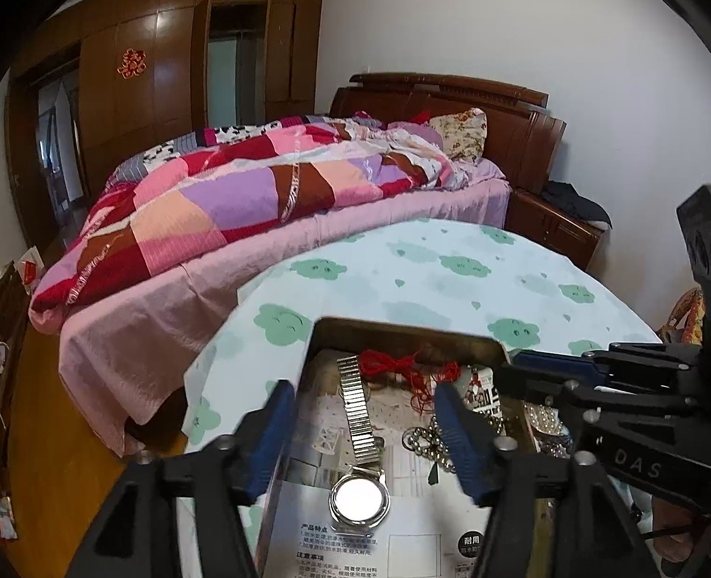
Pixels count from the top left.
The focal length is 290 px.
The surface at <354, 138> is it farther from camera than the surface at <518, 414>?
Yes
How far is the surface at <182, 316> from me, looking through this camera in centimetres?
58.4 cm or so.
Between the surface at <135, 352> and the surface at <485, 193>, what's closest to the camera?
The surface at <135, 352> is the nearer one.
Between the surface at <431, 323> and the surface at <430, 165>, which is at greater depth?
Probably the surface at <430, 165>.
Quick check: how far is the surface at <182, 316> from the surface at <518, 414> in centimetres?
Estimated: 66.8 cm.
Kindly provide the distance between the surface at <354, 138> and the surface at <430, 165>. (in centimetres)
Around 46.1 cm.
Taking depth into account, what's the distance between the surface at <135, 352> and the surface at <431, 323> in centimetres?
Looks like 65.5 cm.
